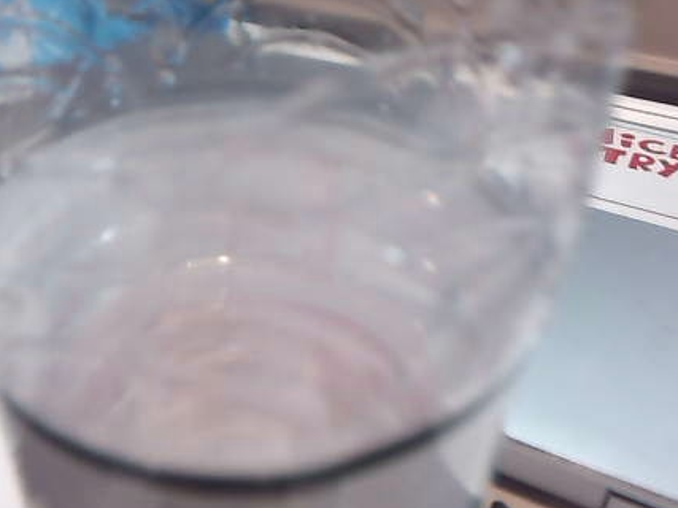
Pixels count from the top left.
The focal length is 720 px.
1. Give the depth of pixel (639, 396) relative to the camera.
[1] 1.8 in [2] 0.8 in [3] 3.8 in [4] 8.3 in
4
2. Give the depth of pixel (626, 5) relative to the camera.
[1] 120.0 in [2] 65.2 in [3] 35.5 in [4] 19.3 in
4
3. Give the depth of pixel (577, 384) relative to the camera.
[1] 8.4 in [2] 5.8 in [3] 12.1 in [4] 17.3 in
1
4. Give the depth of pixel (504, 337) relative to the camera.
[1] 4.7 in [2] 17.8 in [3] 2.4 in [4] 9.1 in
4
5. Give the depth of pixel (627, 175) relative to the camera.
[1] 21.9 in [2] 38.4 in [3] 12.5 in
3
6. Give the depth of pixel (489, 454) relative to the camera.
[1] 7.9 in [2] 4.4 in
1
